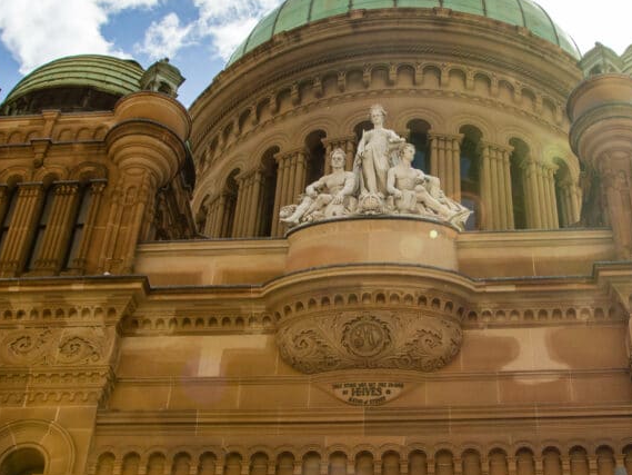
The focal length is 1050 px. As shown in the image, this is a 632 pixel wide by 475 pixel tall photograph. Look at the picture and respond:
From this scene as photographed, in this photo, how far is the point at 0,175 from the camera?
86.3 feet

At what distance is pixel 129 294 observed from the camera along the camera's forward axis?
22.1 m

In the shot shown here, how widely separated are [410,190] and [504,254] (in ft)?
8.63

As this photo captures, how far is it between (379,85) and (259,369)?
660 inches

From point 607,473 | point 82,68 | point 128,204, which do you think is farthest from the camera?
point 82,68

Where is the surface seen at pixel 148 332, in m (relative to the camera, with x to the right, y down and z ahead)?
(-3.54, 2.00, 22.42)

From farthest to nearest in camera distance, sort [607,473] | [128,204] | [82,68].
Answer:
[82,68]
[128,204]
[607,473]

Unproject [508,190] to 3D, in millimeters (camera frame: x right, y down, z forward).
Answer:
(6271, -1525, 33926)

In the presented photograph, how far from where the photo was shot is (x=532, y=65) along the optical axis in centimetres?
3688

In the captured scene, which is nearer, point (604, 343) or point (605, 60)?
point (604, 343)

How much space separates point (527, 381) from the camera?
20530mm

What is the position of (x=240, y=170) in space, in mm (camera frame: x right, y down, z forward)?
(-2628, -2331, 37022)

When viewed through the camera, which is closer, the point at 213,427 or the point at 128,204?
the point at 213,427

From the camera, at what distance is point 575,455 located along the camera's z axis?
19.3m

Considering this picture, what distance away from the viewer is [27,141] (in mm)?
26937

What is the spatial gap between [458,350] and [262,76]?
755 inches

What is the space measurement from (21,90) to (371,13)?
468 inches

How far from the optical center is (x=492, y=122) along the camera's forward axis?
35465 millimetres

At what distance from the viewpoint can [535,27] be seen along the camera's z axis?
39.5 m

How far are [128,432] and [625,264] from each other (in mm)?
10438

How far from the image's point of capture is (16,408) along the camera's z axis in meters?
21.0

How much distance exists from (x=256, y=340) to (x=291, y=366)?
3.66 ft
